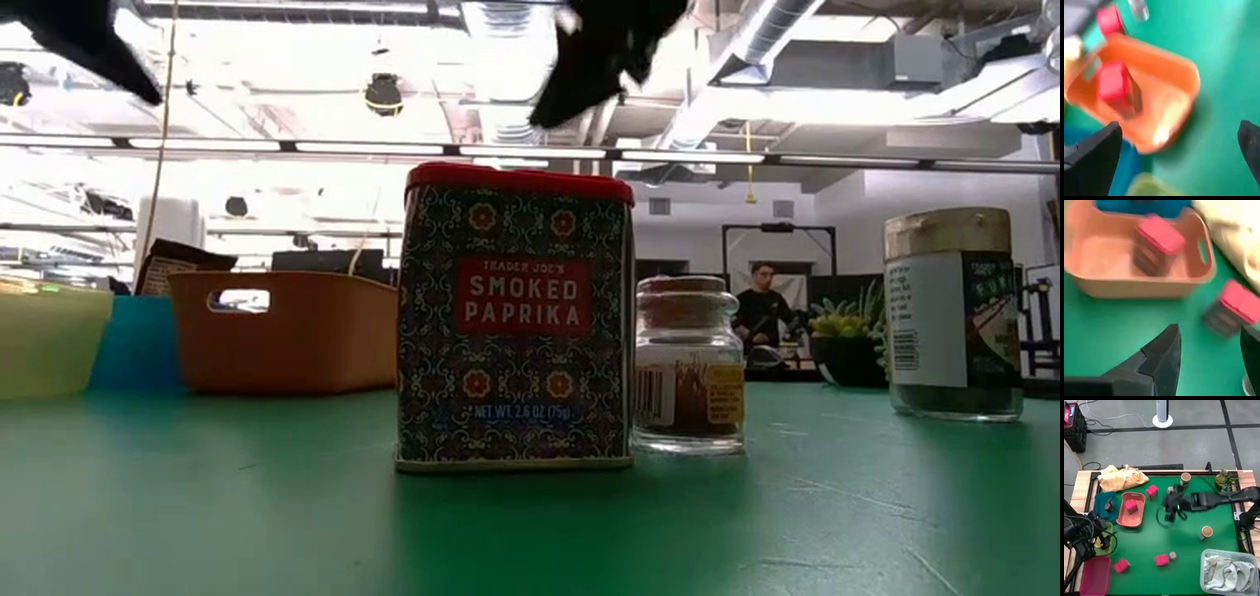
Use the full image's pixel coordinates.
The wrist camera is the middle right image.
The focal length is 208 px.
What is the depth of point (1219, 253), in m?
0.444
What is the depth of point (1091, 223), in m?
0.331
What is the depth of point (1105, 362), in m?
0.280
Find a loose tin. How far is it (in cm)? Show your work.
Position in the image: (1242, 306)
Endpoints: (1217, 300), (1250, 324)
Apparent size = √((1250 − 1217)² + (324 − 300)²) = 41 px
Real size ≈ 5.7 cm
Depth = focal length × real size ÷ apparent size = 208 × 5.7 ÷ 41 = 28.9 cm
